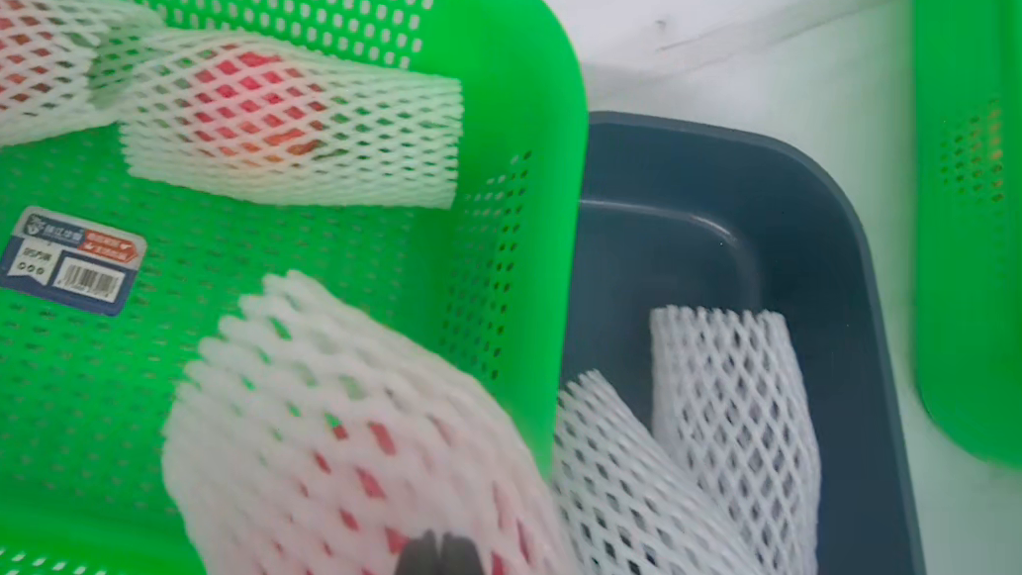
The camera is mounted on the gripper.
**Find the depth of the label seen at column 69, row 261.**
28.3 cm

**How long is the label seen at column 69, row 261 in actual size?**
5.4 cm

